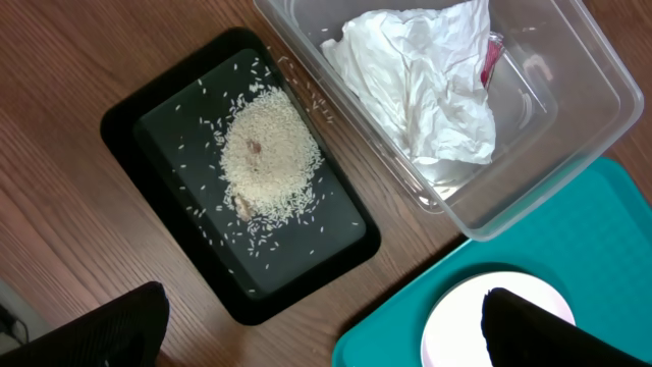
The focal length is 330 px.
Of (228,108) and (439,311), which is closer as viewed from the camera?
(228,108)

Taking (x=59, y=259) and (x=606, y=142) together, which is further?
(x=59, y=259)

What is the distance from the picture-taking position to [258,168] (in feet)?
1.220

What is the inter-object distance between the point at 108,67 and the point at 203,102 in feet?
0.358

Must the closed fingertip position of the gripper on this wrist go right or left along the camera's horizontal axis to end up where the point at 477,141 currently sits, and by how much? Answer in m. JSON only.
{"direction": "right", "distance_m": 0.139}

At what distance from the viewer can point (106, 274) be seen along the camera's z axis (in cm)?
39.0

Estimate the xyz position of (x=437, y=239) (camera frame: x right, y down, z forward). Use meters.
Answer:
(0.131, 0.065, 0.394)

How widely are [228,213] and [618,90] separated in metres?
0.388

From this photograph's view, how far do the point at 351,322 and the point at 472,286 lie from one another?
15.2 centimetres

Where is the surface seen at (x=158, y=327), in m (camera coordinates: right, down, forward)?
(-0.047, 0.040, 0.091)

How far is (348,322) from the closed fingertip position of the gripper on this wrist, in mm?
342

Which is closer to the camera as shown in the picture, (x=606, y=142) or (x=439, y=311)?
(x=606, y=142)

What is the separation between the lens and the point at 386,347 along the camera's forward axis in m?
0.413

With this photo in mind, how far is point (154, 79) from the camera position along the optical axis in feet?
1.178

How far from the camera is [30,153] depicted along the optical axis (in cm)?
36.7

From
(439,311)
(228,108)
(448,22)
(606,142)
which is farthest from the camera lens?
(439,311)

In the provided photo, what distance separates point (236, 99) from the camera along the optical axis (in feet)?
1.181

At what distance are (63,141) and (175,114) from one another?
132 millimetres

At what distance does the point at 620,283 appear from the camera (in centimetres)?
41.0

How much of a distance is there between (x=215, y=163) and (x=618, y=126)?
0.383 metres

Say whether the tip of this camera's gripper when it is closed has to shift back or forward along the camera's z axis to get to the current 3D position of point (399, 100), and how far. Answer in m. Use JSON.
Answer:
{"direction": "forward", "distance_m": 0.230}

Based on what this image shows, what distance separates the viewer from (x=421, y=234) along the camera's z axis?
0.393m

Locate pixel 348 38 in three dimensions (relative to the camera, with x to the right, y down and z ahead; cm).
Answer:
(2.1, -14.0, 31.5)

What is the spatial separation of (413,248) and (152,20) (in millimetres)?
386

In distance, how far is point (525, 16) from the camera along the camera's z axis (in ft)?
0.985

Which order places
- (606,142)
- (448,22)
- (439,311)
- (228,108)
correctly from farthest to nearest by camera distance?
1. (439,311)
2. (228,108)
3. (448,22)
4. (606,142)

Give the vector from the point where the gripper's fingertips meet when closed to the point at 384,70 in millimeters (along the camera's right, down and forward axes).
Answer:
(57, -144, 226)
